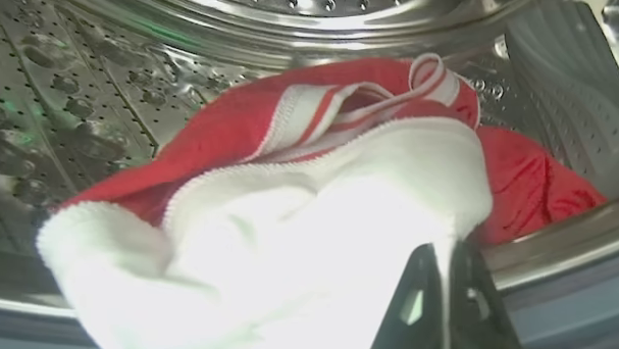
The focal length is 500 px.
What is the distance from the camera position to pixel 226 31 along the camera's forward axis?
390mm

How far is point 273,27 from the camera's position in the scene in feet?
1.285

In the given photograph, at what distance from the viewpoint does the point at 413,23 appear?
375mm

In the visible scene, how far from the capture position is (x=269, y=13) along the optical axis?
0.388m

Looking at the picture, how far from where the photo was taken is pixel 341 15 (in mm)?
387

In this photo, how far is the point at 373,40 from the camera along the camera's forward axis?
38.7 cm

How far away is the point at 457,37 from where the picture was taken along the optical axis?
0.364 metres
